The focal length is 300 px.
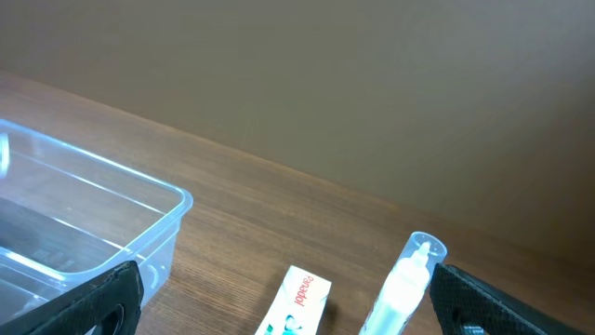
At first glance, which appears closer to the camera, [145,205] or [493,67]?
[145,205]

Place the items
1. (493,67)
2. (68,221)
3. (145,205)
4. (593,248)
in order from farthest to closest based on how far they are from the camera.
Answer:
(593,248) → (493,67) → (68,221) → (145,205)

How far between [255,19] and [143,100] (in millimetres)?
315

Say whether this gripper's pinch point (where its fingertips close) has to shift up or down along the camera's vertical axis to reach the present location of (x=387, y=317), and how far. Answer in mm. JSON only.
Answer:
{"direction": "down", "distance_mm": 89}

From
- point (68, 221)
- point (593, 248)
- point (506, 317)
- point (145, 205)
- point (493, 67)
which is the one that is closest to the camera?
point (506, 317)

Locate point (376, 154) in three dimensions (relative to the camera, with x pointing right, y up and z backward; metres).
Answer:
(0.162, 0.024, -0.594)

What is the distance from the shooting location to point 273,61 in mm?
571

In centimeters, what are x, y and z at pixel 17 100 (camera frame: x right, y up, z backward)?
(-55.7, 13.1, -60.0)

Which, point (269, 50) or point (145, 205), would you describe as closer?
point (145, 205)

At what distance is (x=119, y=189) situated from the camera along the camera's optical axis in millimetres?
321

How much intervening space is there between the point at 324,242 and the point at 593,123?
48.5cm

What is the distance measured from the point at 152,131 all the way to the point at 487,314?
0.672 m

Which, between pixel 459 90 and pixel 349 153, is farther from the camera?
pixel 349 153

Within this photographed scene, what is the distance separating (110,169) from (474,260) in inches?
22.09

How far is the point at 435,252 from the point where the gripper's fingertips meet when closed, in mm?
186

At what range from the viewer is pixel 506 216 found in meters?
0.584

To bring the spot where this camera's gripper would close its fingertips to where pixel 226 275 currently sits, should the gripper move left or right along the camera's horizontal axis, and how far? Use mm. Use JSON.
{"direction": "left", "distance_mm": 77}

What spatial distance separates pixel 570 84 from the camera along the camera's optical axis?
478mm

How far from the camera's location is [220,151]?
2.091 feet

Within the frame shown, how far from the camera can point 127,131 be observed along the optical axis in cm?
60.4

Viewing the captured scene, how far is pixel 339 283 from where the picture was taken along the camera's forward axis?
1.241 feet

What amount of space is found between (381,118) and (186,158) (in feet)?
1.229

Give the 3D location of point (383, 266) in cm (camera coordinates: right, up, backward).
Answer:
(12.7, -14.3, -43.1)

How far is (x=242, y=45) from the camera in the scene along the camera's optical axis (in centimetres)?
57.2

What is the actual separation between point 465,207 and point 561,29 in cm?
32.8

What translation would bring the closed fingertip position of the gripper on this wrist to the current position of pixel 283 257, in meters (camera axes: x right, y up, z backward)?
(-0.015, -0.084, -0.299)

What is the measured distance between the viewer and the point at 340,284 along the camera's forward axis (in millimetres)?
377
